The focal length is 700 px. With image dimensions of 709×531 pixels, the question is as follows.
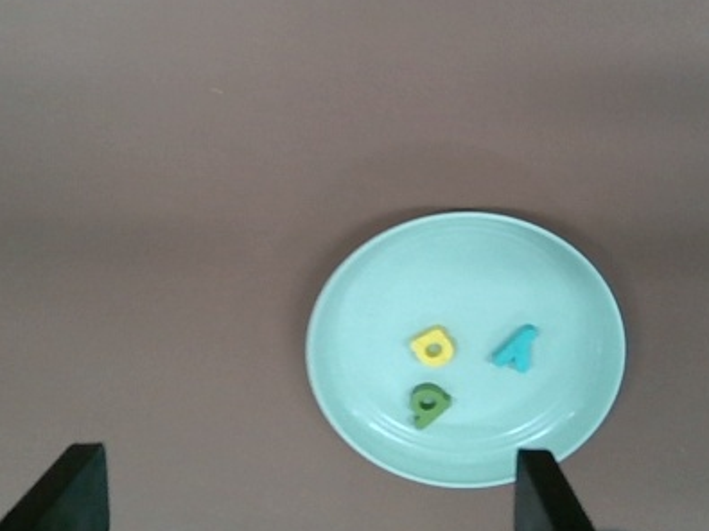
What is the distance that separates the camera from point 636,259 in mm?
432

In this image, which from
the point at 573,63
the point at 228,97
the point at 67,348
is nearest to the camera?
the point at 573,63

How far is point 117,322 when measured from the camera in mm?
487

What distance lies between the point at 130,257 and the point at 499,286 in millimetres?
244

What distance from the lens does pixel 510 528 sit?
1.726 ft

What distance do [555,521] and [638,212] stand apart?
0.338m

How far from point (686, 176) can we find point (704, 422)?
177mm

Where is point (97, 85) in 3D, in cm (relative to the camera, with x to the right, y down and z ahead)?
(-15.7, -11.1, 42.0)

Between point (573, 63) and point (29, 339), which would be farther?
point (29, 339)

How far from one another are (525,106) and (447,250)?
9.9cm

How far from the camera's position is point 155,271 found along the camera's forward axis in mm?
468

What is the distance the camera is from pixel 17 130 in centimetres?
43.6

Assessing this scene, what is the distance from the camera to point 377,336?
0.465 metres

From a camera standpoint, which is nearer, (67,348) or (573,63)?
(573,63)

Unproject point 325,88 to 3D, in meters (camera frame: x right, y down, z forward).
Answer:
(-0.017, -0.105, 0.407)

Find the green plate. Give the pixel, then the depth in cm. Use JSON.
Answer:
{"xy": [379, 300], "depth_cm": 45.2}

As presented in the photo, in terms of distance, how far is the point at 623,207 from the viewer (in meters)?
0.419

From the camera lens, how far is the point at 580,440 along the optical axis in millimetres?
458
